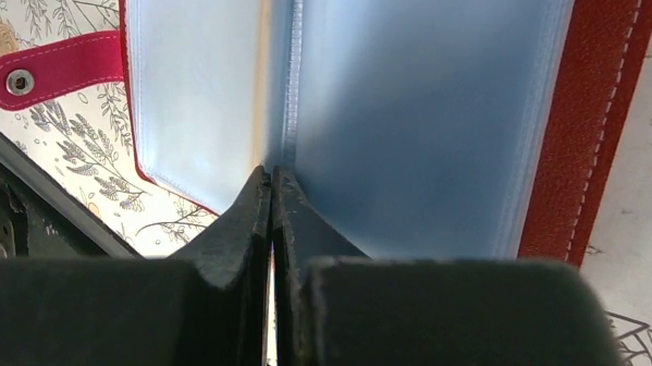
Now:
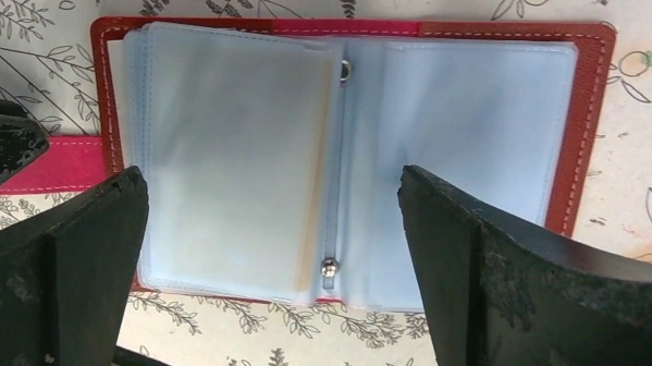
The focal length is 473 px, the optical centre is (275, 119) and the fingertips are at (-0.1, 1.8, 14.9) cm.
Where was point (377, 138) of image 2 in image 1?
[322, 49]
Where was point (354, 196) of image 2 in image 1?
[302, 112]
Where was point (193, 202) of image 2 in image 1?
[170, 97]
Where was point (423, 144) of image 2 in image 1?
[372, 59]
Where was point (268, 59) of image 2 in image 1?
out of view
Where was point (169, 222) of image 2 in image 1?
[155, 116]
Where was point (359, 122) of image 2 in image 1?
[308, 28]
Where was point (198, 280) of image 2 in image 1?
[172, 176]
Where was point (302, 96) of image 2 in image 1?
out of view
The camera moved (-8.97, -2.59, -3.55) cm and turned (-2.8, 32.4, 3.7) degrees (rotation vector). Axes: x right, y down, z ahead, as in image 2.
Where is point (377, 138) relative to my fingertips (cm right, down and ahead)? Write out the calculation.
Same point in image 1: (322, 49)
Lens distortion: small
Corrected for the turn = (322, 49) rotated by (2.8, -32.4, -3.7) degrees = (30, 21)
Disparity in x = 30 - 377 = -347 px
Pixels from centre = 30 - 275 = -245 px
Depth = (focal length * move right - pixels from centre * move ahead) / disparity = (473 * (-8.97) - (-245) * (-3.55)) / (-347) = (-4242.81 - 869.75) / (-347) = -5112.56 / (-347) = 14.7 cm
Right of the camera = (x - centre x) * depth / focal length = (377 - 275) * 14.7 / 473 = 3.2 cm
Down from the camera = (y - centre y) * depth / focal length = (138 - 119) * 14.7 / 473 = 0.6 cm
Offset = (right, down, depth) - fingertips = (3.2, 0.6, 14.7) - (-0.1, 1.8, 14.9) = (3.3, -1.2, -0.2) cm
If I closed now, would that point be between the fingertips? maybe
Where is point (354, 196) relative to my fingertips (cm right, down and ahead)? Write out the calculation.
Same point in image 1: (302, 112)
Lens distortion: small
Corrected for the turn = (302, 112) rotated by (2.8, -32.4, -3.7) degrees = (10, 93)
Disparity in x = 10 - 354 = -344 px
Pixels from centre = 10 - 275 = -265 px
Depth = (focal length * move right - pixels from centre * move ahead) / disparity = (473 * (-8.97) - (-265) * (-3.55)) / (-344) = (-4242.81 - 940.75) / (-344) = -5183.56 / (-344) = 15.1 cm
Right of the camera = (x - centre x) * depth / focal length = (354 - 275) * 15.1 / 473 = 2.5 cm
Down from the camera = (y - centre y) * depth / focal length = (196 - 119) * 15.1 / 473 = 2.5 cm
Offset = (right, down, depth) - fingertips = (2.5, 2.5, 15.1) - (-0.1, 1.8, 14.9) = (2.6, 0.7, 0.2) cm
If I closed now, would that point be between the fingertips? maybe
